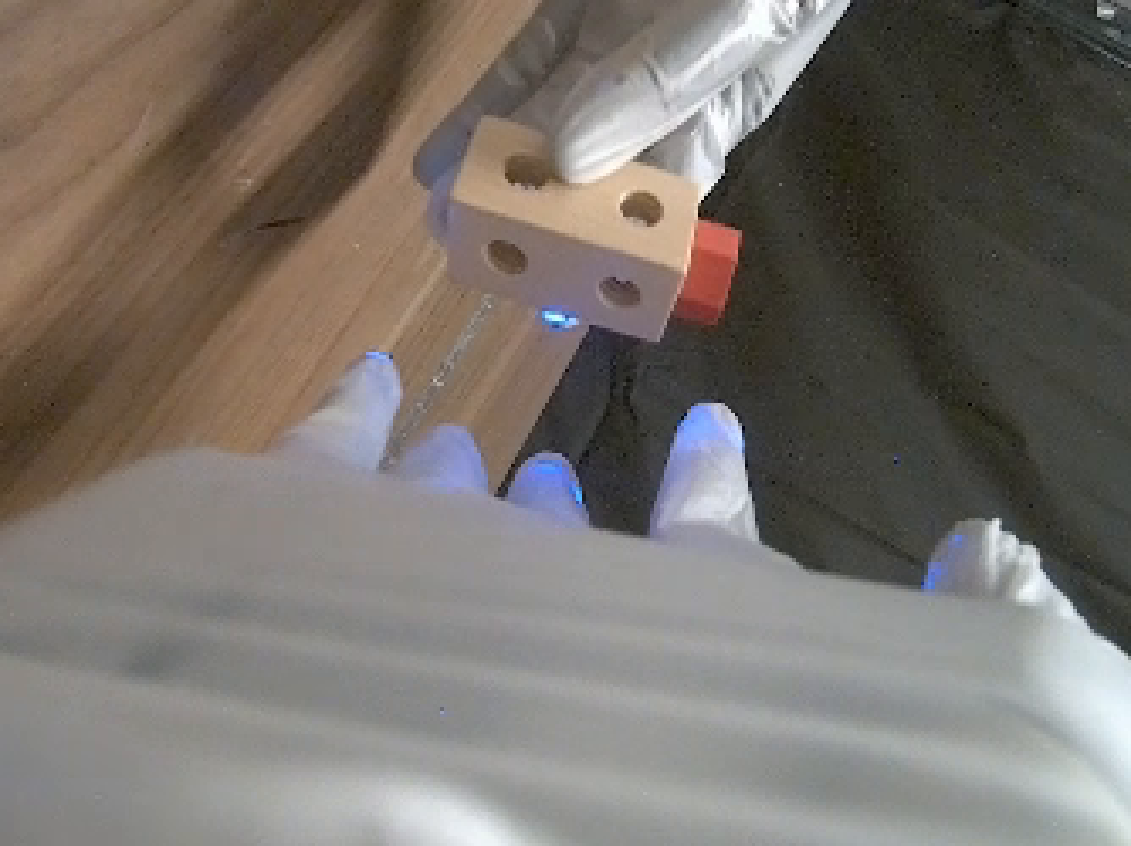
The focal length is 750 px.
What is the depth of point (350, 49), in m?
0.255
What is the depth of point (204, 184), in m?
0.221
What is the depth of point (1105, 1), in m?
1.941
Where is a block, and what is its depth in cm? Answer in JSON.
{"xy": [560, 245], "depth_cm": 19.7}
